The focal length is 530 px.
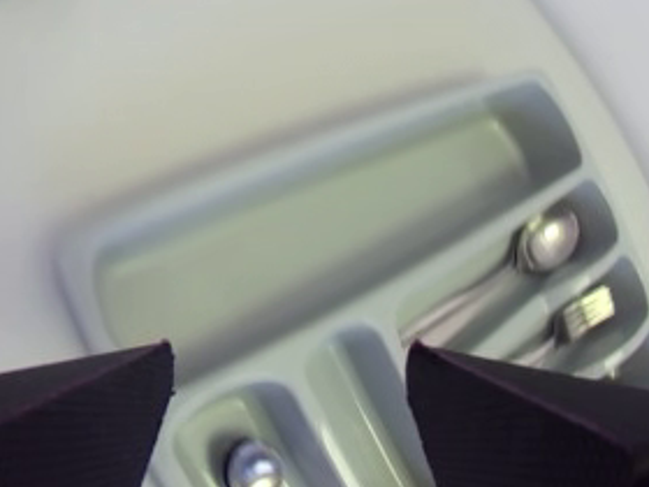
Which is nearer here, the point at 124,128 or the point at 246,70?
the point at 124,128

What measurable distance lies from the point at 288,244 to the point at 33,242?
5.27 inches

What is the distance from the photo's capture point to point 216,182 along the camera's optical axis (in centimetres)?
23.3

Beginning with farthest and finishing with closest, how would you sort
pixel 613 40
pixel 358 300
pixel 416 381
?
1. pixel 613 40
2. pixel 358 300
3. pixel 416 381

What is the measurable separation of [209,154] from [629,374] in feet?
1.204

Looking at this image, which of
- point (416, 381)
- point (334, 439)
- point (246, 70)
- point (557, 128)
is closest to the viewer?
point (416, 381)

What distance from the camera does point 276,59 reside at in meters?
0.324

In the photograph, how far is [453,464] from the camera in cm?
9.0

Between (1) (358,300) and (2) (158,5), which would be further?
(2) (158,5)

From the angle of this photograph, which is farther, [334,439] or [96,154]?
[96,154]

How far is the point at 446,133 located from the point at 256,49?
149mm

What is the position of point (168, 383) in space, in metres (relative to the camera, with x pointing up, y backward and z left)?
(-0.031, -0.110, 0.034)

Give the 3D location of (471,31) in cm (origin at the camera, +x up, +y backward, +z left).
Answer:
(19.1, -43.8, -13.6)

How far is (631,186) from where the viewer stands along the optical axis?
1.633 feet

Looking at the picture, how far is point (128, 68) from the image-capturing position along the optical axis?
0.897 feet

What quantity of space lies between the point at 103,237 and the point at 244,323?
86mm

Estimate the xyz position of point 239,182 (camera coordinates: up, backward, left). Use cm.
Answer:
(2.8, -23.8, 3.9)

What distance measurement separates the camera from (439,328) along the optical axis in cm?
31.4

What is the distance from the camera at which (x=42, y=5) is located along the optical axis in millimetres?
258

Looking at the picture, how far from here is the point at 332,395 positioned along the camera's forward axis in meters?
0.263

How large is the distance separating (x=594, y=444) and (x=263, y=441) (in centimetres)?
21.2

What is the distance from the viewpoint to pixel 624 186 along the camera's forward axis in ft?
1.605

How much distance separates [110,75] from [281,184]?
11.6cm
